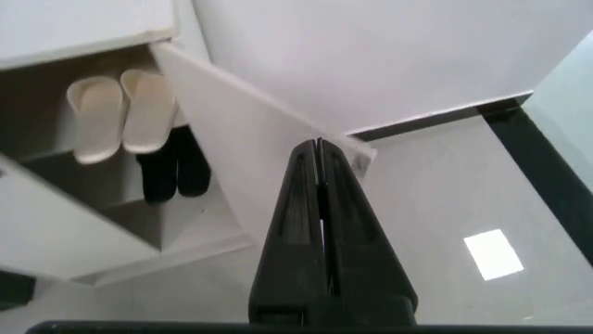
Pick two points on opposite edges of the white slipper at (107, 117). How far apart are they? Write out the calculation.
Physical size ≈ 8.3 cm
Edges: (77, 121), (124, 115)
Apparent size = √((124 - 77)² + (121 - 115)²) = 47 px
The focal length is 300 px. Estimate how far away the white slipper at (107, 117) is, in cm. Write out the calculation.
Distance = focal length × physical size / apparent size = 300 × 8.3 / 47 = 53.0 cm
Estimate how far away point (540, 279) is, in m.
0.978
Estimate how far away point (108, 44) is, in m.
0.327
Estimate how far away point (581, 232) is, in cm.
105.3
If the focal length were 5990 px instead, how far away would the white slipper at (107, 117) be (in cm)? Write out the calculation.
Distance = focal length × physical size / apparent size = 5990 × 8.3 / 47 = 1057.8 cm
